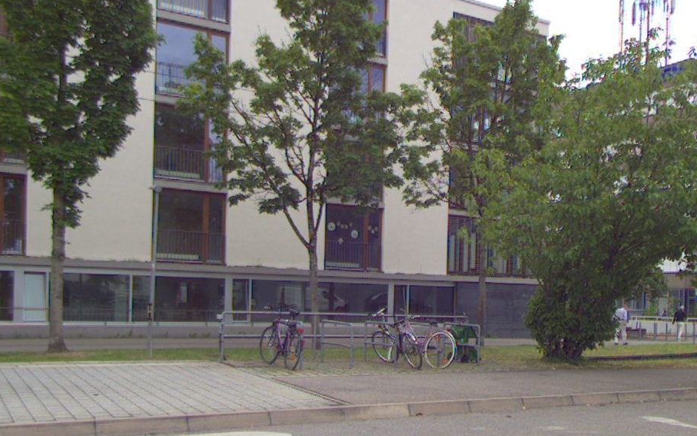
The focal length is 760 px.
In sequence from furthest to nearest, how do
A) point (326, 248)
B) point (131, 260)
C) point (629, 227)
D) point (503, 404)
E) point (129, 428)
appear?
point (326, 248), point (131, 260), point (629, 227), point (503, 404), point (129, 428)

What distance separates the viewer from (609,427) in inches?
357

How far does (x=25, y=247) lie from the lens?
23442 millimetres

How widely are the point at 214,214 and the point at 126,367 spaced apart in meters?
17.4

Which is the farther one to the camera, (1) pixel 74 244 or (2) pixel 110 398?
(1) pixel 74 244

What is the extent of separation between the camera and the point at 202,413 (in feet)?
27.6

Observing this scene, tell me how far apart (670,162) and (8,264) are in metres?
18.0

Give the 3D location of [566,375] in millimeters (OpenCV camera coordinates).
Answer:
(3769, 2602, 12791)

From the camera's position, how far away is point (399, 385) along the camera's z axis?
35.2 ft

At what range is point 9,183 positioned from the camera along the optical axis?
85.0 feet

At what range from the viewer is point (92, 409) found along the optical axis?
318 inches

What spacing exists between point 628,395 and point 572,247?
4.72 metres

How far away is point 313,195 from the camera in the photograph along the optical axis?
24.0 metres

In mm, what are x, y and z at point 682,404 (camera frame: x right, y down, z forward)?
(5018, 2678, 11075)

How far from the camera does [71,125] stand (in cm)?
1806

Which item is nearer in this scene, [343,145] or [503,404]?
[503,404]

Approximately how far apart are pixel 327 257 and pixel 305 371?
1684cm

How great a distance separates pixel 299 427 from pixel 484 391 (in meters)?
3.36

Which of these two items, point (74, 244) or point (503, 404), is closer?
point (503, 404)

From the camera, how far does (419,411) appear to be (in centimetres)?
971

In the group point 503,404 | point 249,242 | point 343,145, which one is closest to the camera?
point 503,404

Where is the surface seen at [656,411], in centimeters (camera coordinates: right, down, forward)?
(436, 261, 1039)

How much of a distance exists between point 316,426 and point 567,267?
9.01 metres
